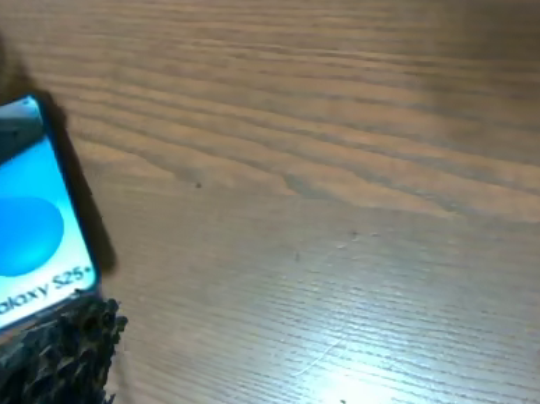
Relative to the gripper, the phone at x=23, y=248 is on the left.
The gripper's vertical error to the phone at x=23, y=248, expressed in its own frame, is 110 mm down.
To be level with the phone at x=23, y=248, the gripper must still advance 172 mm.
